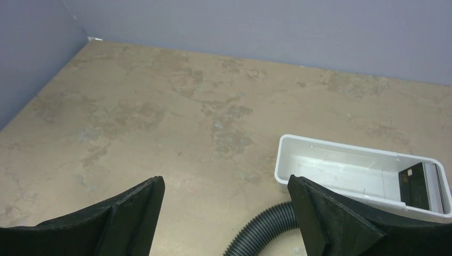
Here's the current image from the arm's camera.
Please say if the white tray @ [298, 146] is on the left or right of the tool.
Right.

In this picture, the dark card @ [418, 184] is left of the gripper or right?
Right.

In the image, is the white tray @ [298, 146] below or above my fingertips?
Above.

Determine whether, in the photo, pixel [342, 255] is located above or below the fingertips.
Below.

